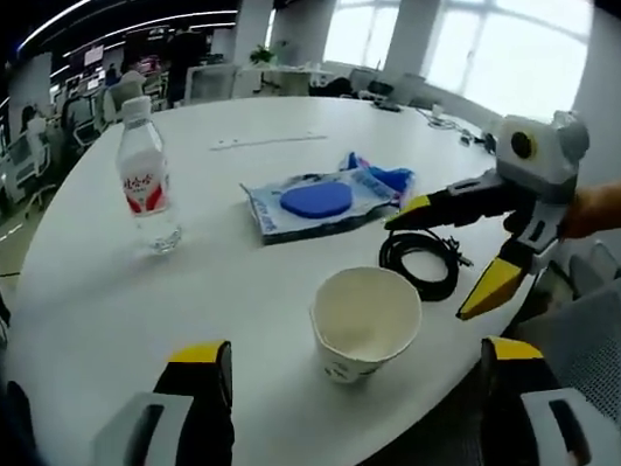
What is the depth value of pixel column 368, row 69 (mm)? 2952 mm.
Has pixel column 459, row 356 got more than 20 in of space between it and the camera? No.
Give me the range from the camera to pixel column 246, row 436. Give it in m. 0.134 m.
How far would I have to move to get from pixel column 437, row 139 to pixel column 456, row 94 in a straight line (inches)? 74.5 in.
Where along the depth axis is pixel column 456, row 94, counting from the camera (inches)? 76.7 in.
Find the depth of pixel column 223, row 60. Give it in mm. 4199 mm.
